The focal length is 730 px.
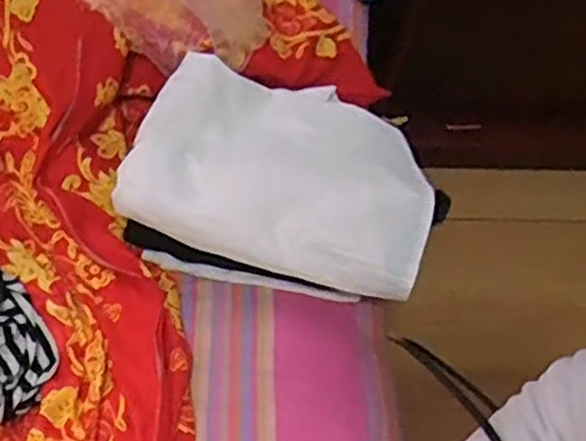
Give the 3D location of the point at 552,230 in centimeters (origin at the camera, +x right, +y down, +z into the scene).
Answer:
(52.4, 3.1, 160.7)

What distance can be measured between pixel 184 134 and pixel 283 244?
0.179m

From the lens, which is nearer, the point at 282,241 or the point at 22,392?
the point at 22,392

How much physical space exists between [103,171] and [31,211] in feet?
0.352

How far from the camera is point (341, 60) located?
109.2cm

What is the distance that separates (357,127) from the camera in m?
0.939

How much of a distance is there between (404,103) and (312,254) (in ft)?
2.290

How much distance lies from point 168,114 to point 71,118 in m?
0.128

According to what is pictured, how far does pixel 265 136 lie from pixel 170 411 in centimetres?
36.3

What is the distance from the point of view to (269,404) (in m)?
0.813

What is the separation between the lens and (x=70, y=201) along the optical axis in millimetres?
915

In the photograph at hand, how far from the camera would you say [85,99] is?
3.024 feet

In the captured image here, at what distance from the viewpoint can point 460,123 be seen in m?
1.510

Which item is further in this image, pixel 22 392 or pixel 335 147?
pixel 335 147

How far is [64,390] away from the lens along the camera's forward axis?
760 millimetres

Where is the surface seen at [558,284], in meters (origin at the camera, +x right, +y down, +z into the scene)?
(0.521, 0.136, 1.538)

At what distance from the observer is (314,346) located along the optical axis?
873 millimetres

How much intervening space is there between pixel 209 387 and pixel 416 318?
0.736 meters

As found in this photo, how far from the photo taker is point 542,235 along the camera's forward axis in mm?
1599

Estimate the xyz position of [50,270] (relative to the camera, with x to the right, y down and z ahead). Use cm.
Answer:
(-30.0, 6.0, 86.6)
